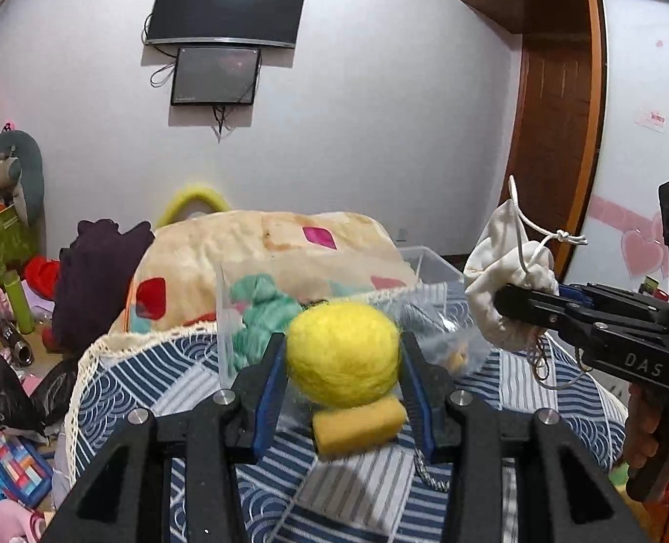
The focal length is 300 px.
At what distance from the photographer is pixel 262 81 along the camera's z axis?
3.968 ft

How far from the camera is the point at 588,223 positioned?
0.97 metres

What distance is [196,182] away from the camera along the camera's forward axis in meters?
1.33

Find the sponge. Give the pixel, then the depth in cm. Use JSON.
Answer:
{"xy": [357, 426], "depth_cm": 18.7}

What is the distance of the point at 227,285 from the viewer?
0.29m

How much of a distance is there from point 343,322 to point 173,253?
0.63m

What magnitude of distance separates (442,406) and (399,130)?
1806 mm

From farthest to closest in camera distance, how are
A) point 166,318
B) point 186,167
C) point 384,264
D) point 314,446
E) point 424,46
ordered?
point 424,46 > point 186,167 > point 166,318 > point 384,264 > point 314,446

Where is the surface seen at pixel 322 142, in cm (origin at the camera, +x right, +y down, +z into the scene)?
(-6.9, -68.2, 148.4)

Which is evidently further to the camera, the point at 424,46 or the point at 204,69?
the point at 424,46

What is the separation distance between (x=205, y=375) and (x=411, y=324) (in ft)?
0.66

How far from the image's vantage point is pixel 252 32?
101.5 cm

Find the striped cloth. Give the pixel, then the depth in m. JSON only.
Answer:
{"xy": [364, 511], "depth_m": 0.158}

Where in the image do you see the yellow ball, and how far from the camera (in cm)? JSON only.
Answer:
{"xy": [343, 355], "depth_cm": 9.9}

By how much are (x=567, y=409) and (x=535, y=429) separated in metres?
0.27

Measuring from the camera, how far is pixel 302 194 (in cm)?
158.0

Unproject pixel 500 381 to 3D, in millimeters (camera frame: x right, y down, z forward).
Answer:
(171, 116, 263)

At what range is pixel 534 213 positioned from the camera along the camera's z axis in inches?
71.43

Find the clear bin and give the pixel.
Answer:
[422, 262]

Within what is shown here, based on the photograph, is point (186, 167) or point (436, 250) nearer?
point (186, 167)

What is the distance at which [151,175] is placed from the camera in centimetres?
121.1
